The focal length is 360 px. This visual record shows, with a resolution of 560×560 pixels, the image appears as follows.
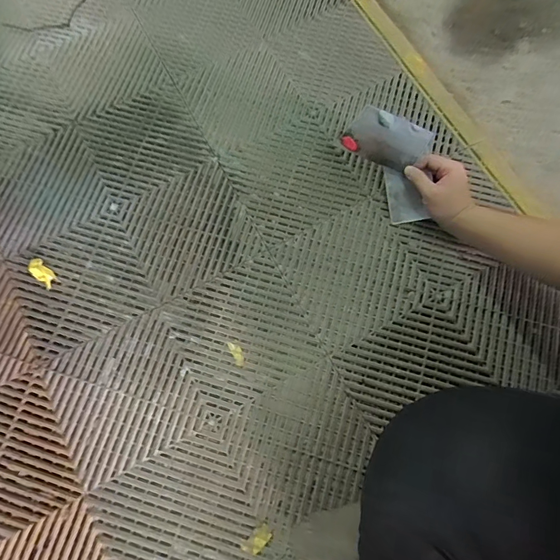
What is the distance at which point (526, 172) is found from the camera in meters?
0.633

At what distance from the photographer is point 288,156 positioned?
2.175ft

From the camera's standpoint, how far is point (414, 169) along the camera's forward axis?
57.5cm

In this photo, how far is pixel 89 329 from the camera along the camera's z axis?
23.03 inches

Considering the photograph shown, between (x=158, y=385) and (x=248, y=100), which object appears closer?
(x=158, y=385)

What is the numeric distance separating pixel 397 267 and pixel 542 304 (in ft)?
0.754

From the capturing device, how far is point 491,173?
2.081 feet

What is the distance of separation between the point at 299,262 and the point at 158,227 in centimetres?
25.6

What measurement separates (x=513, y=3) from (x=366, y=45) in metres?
0.261

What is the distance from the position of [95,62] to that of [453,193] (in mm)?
725

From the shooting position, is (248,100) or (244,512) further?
(248,100)

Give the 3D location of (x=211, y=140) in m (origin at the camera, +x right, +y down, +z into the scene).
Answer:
(-0.129, -0.265, 0.682)

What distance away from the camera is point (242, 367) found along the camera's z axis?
56.8 cm

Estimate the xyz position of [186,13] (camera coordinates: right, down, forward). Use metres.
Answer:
(-0.198, -0.564, 0.765)

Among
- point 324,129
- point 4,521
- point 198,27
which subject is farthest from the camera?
point 198,27

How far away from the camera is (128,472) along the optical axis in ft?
1.745

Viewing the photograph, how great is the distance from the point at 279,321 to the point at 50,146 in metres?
0.543

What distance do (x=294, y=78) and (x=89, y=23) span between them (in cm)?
45.1

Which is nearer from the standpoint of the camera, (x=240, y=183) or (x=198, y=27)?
(x=240, y=183)

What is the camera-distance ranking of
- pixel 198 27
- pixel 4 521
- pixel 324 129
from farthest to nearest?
pixel 198 27
pixel 324 129
pixel 4 521

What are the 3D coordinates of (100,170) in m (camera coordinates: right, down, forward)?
(-0.327, -0.199, 0.659)

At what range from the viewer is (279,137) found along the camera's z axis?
2.222ft

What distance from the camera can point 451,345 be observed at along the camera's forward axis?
564mm
